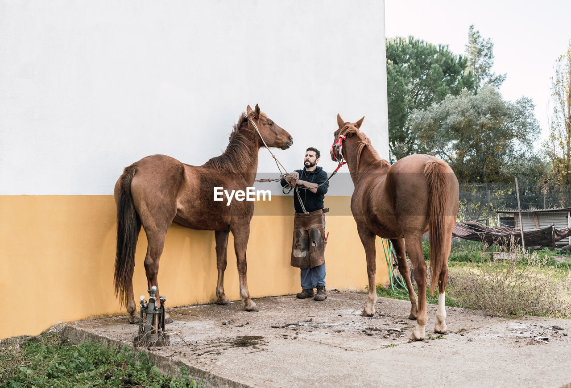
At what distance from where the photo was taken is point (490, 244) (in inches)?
482

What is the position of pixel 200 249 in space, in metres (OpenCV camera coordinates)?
(-1.04, 0.67, 5.32)

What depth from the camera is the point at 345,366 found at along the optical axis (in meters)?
2.81

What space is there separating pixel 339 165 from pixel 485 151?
18.6 meters

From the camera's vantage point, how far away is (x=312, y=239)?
5.91 meters

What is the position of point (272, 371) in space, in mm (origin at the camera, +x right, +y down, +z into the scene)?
(-79, 1106, 2707)

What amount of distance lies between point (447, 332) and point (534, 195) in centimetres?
1336

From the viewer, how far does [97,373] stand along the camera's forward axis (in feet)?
10.4

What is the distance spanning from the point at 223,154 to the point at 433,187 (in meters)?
2.59

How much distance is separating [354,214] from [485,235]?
8.31 metres

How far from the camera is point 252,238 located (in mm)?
5859

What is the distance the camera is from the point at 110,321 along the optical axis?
4.33 meters

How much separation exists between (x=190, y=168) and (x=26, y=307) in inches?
79.5

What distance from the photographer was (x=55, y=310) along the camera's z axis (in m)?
4.21

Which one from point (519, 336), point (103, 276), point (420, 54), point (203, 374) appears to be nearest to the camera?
point (203, 374)

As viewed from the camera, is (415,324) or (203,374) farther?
(415,324)

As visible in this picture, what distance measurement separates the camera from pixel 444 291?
3.62 metres

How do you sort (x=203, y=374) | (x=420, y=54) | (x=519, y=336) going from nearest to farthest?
(x=203, y=374), (x=519, y=336), (x=420, y=54)

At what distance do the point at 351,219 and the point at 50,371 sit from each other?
4.72 m

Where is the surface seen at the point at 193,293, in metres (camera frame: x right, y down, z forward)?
(-1.10, 1.19, 5.20)

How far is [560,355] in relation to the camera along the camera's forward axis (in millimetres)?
3047

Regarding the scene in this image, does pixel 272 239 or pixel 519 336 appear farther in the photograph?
pixel 272 239

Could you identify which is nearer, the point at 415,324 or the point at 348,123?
the point at 415,324
